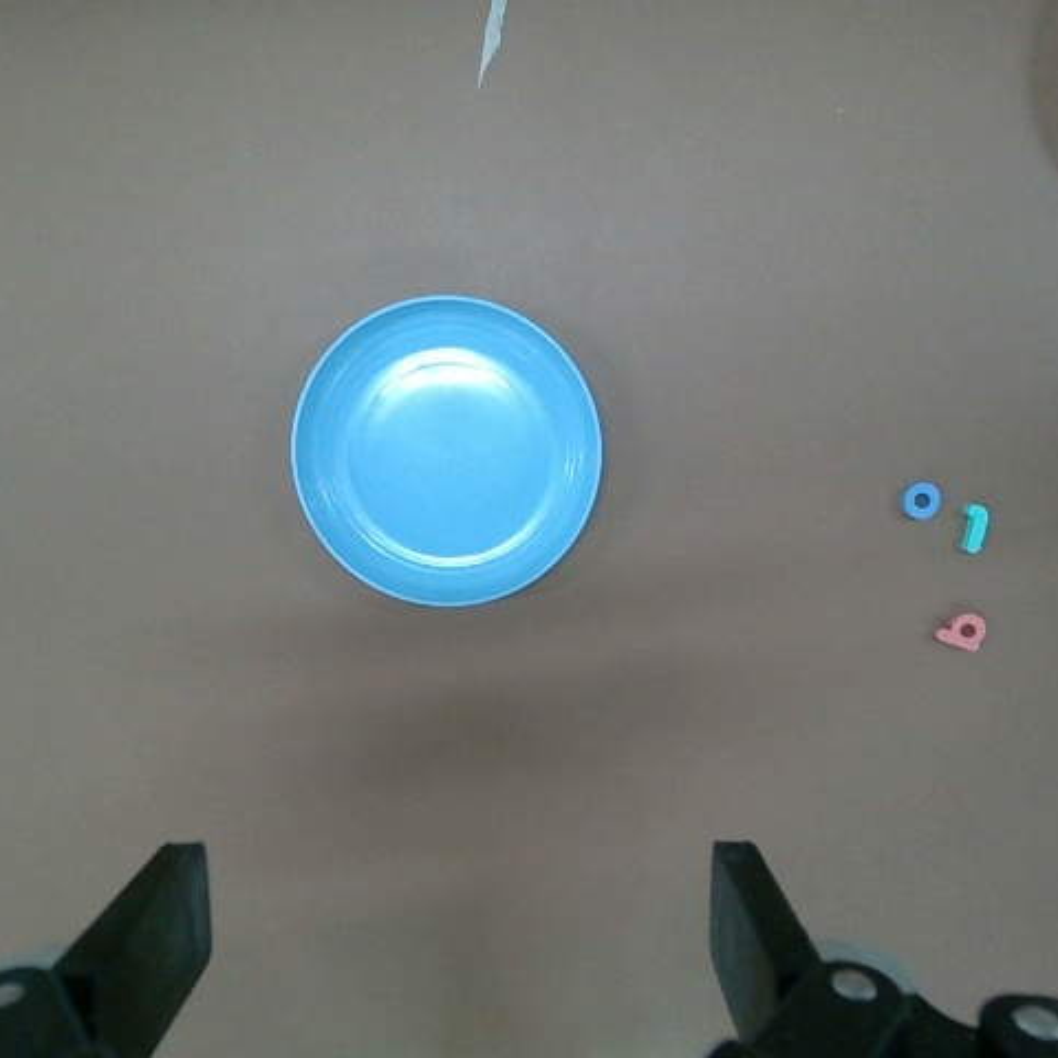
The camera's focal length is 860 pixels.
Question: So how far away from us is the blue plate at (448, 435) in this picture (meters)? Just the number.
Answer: 0.56

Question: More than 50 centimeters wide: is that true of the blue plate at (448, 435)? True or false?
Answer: false

